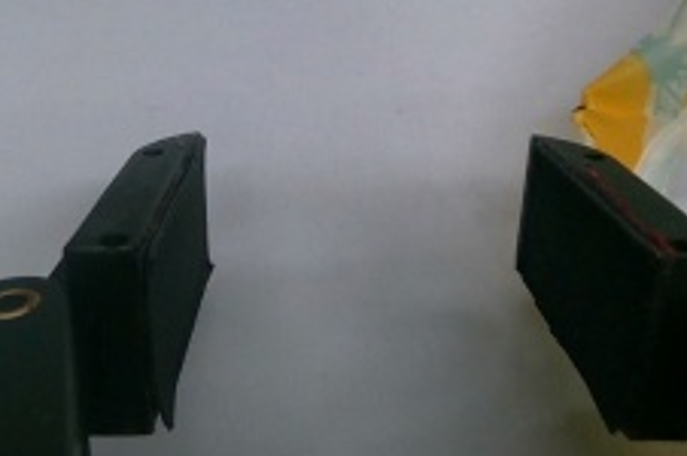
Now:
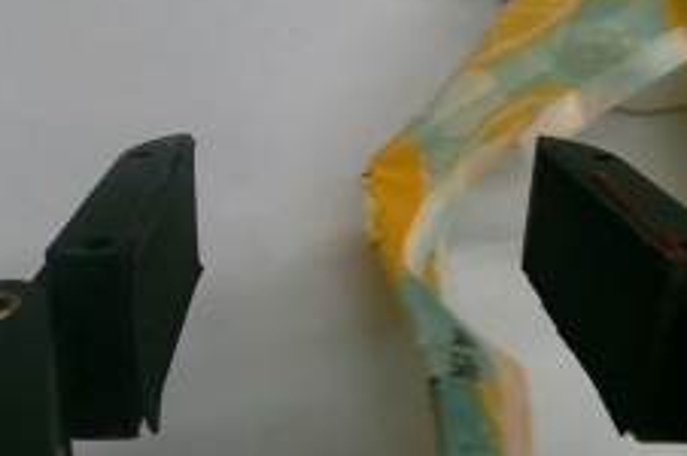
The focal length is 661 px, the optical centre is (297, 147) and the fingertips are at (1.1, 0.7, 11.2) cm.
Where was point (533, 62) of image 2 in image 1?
out of view
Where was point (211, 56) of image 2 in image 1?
out of view
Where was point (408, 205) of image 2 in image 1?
[629, 149]
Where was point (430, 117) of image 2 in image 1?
[669, 37]
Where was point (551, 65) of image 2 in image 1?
out of view
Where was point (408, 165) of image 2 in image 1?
[632, 99]
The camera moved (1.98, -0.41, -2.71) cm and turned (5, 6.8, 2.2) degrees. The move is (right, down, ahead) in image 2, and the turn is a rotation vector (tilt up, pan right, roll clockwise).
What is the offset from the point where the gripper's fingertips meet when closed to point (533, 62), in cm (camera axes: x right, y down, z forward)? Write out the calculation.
Same point in image 1: out of view, so can't triangulate
Estimated depth ≈ 14.6 cm
Right of the camera = (x − centre x) × depth ÷ focal length = (533 − 297) × 14.6 ÷ 661 = 5.2 cm
Down from the camera = (y − centre y) × depth ÷ focal length = (62 − 147) × 14.6 ÷ 661 = -1.9 cm
Offset = (right, down, depth) − fingertips = (5.2, -1.9, 14.6) − (1.1, 0.7, 11.2) = (4.1, -2.6, 3.4) cm
Would the fingertips close on that exact spot? no
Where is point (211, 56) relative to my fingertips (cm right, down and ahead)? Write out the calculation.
Same point in image 1: out of view, so can't triangulate
Estimated depth ≈ 19.2 cm
Right of the camera = (x − centre x) × depth ÷ focal length = (211 − 297) × 19.2 ÷ 661 = -2.5 cm
Down from the camera = (y − centre y) × depth ÷ focal length = (56 − 147) × 19.2 ÷ 661 = -2.6 cm
Offset = (right, down, depth) − fingertips = (-2.5, -2.6, 19.2) − (1.1, 0.7, 11.2) = (-3.6, -3.3, 8.0) cm
Would the fingertips close on that exact spot? no
